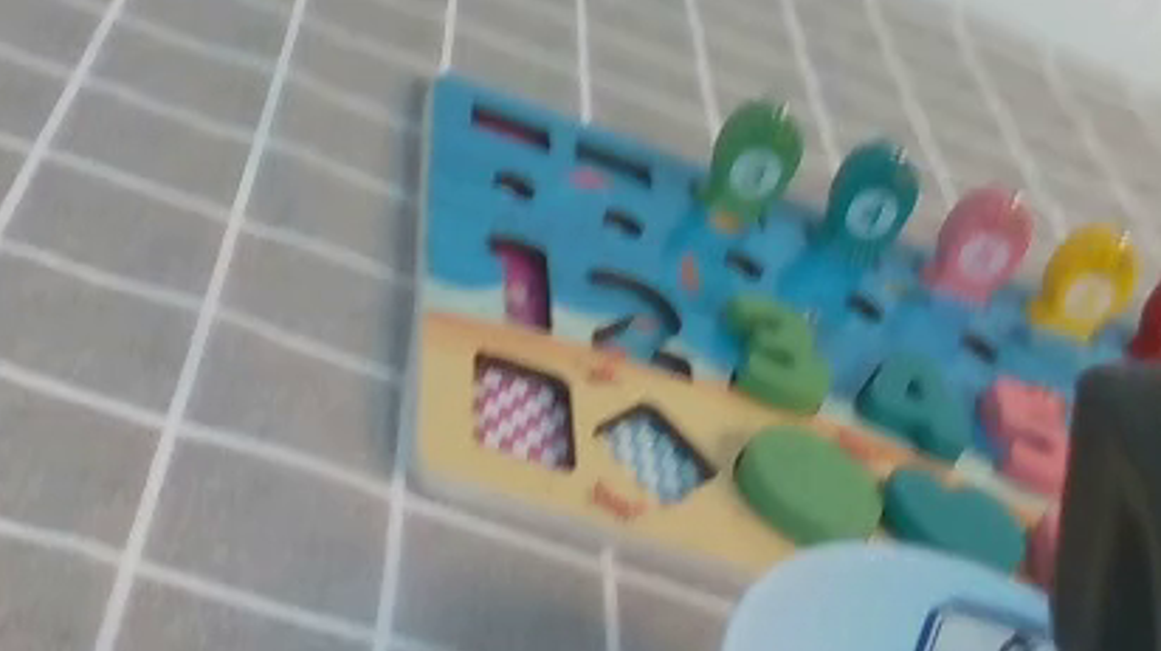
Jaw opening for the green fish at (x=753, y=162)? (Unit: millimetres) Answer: 24 millimetres.
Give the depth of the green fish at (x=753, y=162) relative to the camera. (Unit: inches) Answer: 19.7 inches.
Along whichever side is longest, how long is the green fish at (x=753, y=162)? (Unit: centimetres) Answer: 4.1 centimetres.
